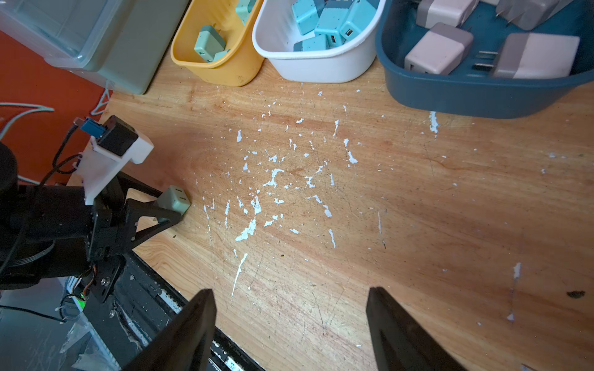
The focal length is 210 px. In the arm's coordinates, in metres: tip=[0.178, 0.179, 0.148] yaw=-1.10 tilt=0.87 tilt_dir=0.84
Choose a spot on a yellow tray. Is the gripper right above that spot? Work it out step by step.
Yellow tray: at (236, 68)
Where the gripper would land: (345, 276)
Gap right in the image ~ -0.130 m
Gap up in the image ~ 0.266 m
Image right, in the arm's axes = (cos(yaw), sin(yaw)) = (cos(-1.10), sin(-1.10)) = (0.454, -0.891)
Image up, in the arm's axes = (-sin(yaw), cos(yaw)) = (0.891, 0.454)
Move = gap right * image right + gap up * image up = -0.130 * (0.454, -0.891) + 0.266 * (0.891, 0.454) = (0.178, 0.237) m
Goal = tip + move = (0.178, 0.179) + (0.178, 0.237) = (0.356, 0.416) m
Length of the move = sqrt(0.178**2 + 0.237**2) = 0.296 m
Lined up (within 0.02 m)? 0.296 >= 0.02, so no
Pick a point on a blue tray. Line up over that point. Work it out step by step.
Blue tray: at (461, 93)
Where the gripper would land: (345, 276)
Gap right in the image ~ 0.114 m
Gap up in the image ~ 0.136 m
Image right, in the arm's axes = (cos(yaw), sin(yaw)) = (cos(-1.10), sin(-1.10)) = (0.454, -0.891)
Image up, in the arm's axes = (-sin(yaw), cos(yaw)) = (0.891, 0.454)
Move = gap right * image right + gap up * image up = 0.114 * (0.454, -0.891) + 0.136 * (0.891, 0.454) = (0.173, -0.040) m
Goal = tip + move = (0.178, 0.179) + (0.173, -0.040) = (0.351, 0.139) m
Length of the move = sqrt(0.173**2 + (-0.040)**2) = 0.178 m
Lined up before the move (within 0.02 m)? 0.178 >= 0.02, so no
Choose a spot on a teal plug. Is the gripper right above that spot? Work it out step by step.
Teal plug: at (209, 43)
Where the gripper would land: (345, 276)
Gap right in the image ~ -0.200 m
Gap up in the image ~ 0.351 m
Image right, in the arm's axes = (cos(yaw), sin(yaw)) = (cos(-1.10), sin(-1.10)) = (0.454, -0.891)
Image up, in the arm's axes = (-sin(yaw), cos(yaw)) = (0.891, 0.454)
Move = gap right * image right + gap up * image up = -0.200 * (0.454, -0.891) + 0.351 * (0.891, 0.454) = (0.222, 0.338) m
Goal = tip + move = (0.178, 0.179) + (0.222, 0.338) = (0.400, 0.517) m
Length of the move = sqrt(0.222**2 + 0.338**2) = 0.404 m
Lined up (within 0.02 m)? 0.404 >= 0.02, so no
